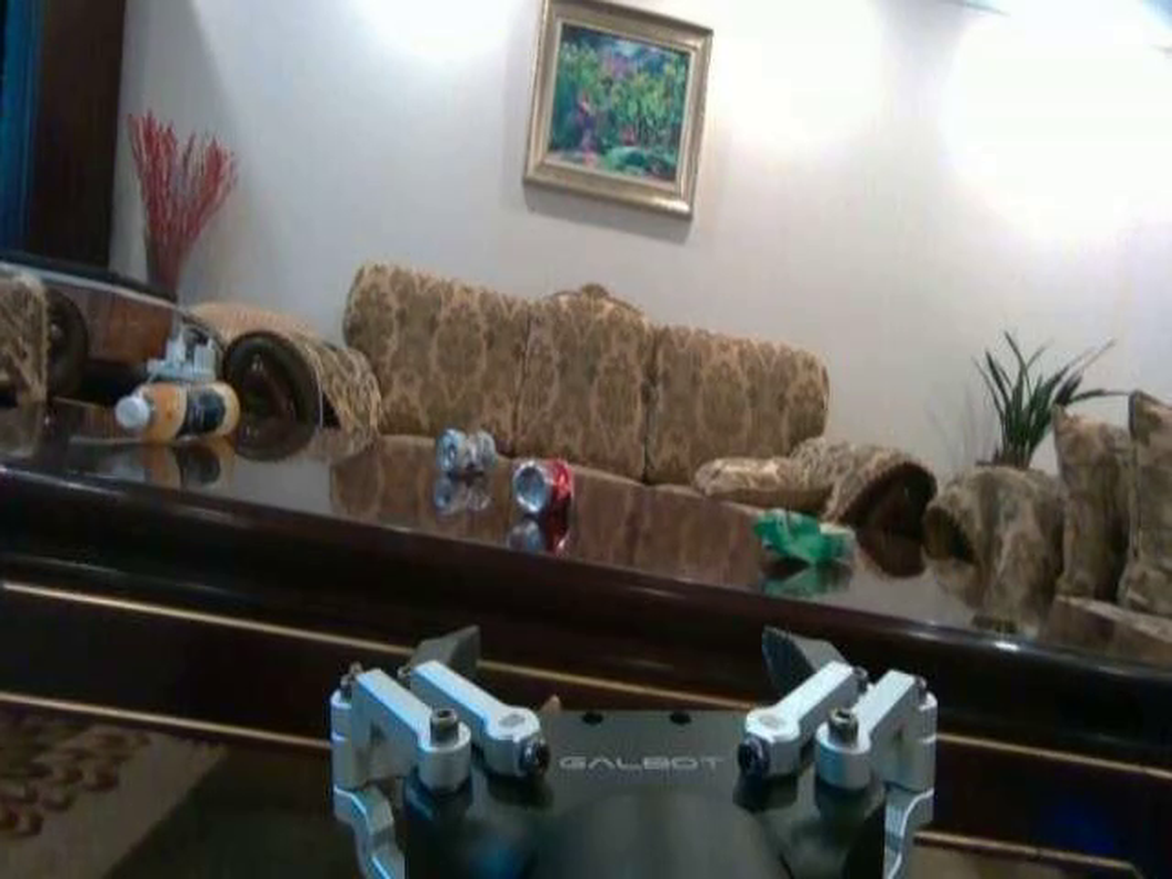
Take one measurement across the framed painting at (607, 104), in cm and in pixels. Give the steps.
Real span ≈ 79.0 cm
Edge pixels: (533, 95), (704, 116)
Span in the image = √((704 - 533)² + (116 - 95)²) = 172 px
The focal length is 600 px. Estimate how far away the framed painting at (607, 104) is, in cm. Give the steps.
Distance from the camera = focal length × real span / span in the image = 600 × 79.0 / 172 = 275.6 cm
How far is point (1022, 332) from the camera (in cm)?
288.4
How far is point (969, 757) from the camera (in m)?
0.692
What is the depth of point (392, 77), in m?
2.687
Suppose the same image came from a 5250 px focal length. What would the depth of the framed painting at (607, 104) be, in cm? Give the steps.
Distance from the camera = focal length × real span / span in the image = 5250 × 79.0 / 172 = 2411.3 cm
